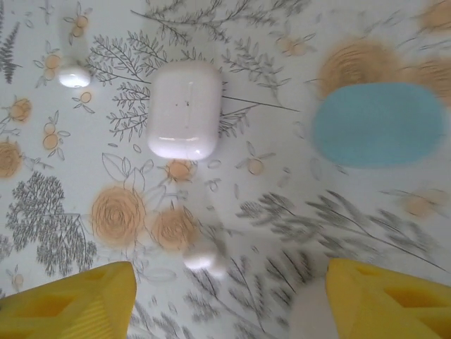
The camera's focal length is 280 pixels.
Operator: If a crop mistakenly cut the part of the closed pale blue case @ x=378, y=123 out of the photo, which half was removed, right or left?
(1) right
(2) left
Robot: 1
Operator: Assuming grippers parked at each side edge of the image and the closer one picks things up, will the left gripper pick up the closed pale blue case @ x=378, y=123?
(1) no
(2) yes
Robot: 1
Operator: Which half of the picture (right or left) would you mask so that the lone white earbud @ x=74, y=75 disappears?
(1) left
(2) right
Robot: 1
